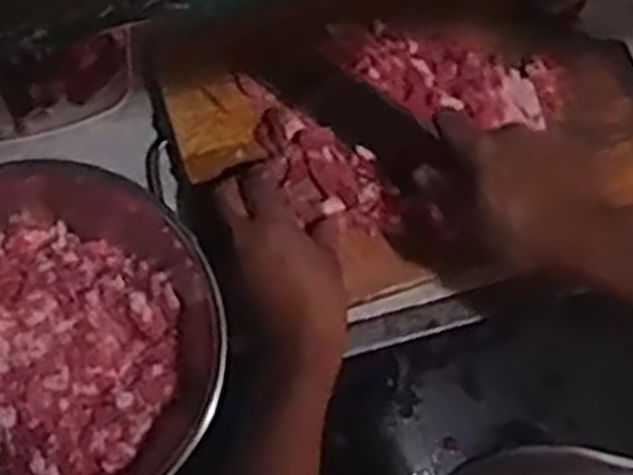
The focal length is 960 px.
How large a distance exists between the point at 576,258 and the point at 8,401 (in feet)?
1.273

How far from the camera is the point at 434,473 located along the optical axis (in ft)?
4.776

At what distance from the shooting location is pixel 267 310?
641 mm

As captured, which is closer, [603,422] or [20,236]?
[20,236]

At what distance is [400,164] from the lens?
70.5 cm

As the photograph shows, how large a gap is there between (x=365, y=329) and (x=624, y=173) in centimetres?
23.0

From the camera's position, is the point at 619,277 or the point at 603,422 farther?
the point at 603,422

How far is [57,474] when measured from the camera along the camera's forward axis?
65.9 cm

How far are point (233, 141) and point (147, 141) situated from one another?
0.079 m

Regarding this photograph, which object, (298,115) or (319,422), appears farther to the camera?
(298,115)

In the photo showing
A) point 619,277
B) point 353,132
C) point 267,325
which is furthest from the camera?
point 353,132

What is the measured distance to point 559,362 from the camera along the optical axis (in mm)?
1546

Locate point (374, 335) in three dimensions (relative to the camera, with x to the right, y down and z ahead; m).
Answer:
(0.044, 0.075, 0.744)

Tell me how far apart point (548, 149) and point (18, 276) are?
0.372 meters

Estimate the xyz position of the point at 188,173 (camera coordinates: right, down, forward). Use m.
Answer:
(-0.098, -0.049, 0.731)

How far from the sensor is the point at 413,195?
72.5cm

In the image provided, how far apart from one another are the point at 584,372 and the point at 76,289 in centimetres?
105.0

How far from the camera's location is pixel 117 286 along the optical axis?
686mm

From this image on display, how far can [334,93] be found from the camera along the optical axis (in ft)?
2.258

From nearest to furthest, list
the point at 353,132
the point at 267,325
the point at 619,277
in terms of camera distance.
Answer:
the point at 619,277 → the point at 267,325 → the point at 353,132

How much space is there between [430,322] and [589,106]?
0.213 m

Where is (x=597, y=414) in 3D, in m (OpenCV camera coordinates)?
(0.436, 0.275, 1.537)

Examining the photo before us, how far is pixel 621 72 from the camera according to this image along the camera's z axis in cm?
78.3
